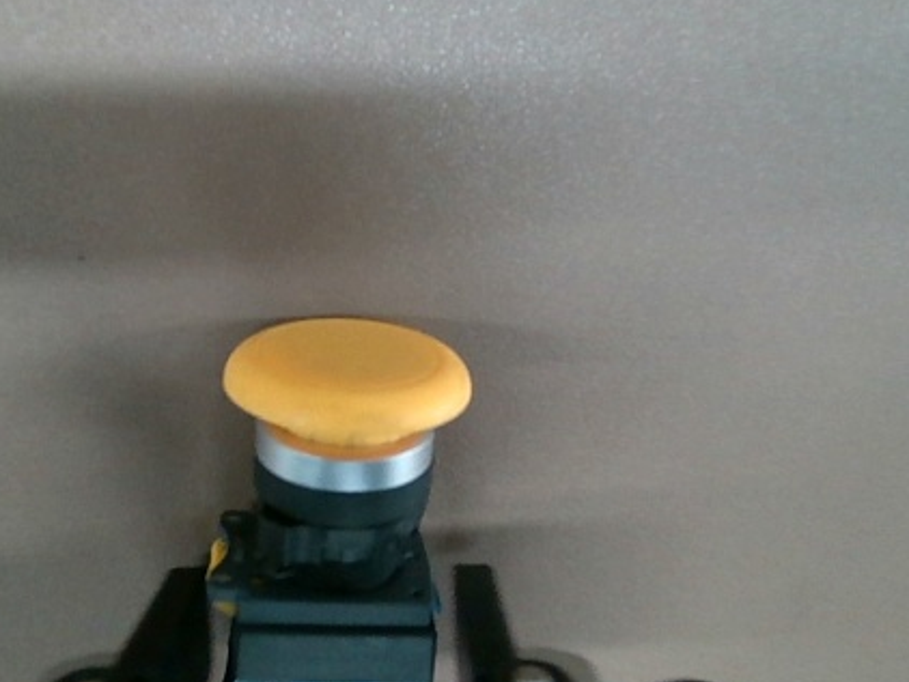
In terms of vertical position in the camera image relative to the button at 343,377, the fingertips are further down.
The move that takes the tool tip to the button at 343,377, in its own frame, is 0.2 in right, 2.0 in up and 1.1 in back.
